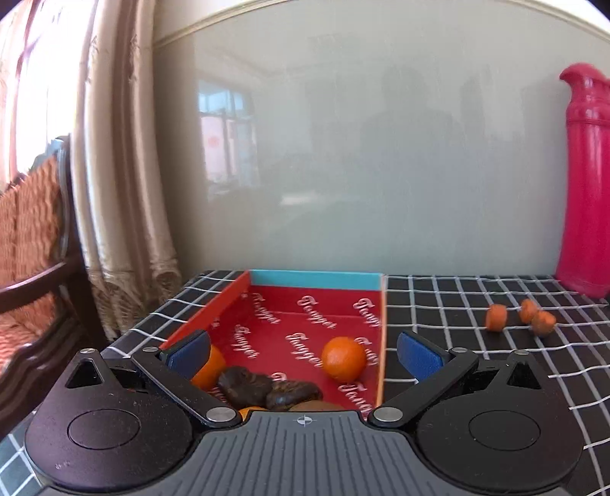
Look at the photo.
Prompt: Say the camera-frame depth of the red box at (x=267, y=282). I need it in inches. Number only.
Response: 13.9

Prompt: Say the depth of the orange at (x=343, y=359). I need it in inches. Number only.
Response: 8.7

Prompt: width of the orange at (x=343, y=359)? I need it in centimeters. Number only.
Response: 4.0

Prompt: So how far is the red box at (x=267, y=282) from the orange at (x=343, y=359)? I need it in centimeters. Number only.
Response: 16.1

